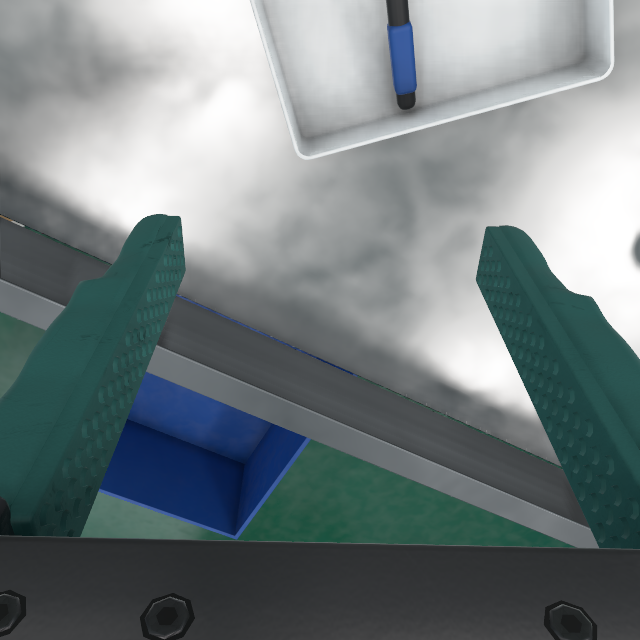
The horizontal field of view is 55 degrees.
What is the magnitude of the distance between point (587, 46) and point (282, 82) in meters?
0.218

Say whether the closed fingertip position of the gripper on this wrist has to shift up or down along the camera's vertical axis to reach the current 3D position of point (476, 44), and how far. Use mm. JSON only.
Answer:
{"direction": "up", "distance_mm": 178}

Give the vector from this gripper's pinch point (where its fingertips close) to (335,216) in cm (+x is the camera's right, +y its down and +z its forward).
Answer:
(1.0, -6.7, 34.4)

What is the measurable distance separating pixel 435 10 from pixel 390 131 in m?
0.089

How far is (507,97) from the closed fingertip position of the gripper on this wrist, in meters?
0.314

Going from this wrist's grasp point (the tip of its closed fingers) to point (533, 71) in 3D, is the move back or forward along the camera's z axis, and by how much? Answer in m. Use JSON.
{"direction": "forward", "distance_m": 0.280}

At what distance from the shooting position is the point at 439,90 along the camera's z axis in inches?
17.89

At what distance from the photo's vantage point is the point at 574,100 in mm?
461

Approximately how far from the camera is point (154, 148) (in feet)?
1.574

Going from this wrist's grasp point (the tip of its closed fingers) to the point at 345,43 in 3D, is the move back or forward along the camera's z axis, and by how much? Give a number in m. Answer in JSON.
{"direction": "forward", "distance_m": 0.270}

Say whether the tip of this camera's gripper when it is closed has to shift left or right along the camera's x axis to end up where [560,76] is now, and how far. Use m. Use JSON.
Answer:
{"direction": "right", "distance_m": 0.166}

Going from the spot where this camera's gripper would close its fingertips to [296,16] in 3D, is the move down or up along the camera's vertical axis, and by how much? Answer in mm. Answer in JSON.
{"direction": "up", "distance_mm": 194}

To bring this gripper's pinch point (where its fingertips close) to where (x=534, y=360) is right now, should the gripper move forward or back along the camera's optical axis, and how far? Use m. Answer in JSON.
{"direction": "back", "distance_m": 0.043}

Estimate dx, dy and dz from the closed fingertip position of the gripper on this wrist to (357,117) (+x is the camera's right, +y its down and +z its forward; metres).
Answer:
(0.025, -0.135, 0.298)

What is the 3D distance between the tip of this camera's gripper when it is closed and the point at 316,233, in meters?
0.356

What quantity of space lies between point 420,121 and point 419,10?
0.076 metres

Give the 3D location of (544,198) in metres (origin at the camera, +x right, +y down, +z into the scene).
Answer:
(0.185, -0.100, 0.503)

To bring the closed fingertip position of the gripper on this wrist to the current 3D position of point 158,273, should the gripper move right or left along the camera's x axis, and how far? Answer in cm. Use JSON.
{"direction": "left", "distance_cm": 4.0}

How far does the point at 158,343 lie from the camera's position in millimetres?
486

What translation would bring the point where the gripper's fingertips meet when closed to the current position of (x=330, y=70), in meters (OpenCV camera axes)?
(0.004, -0.163, 0.280)
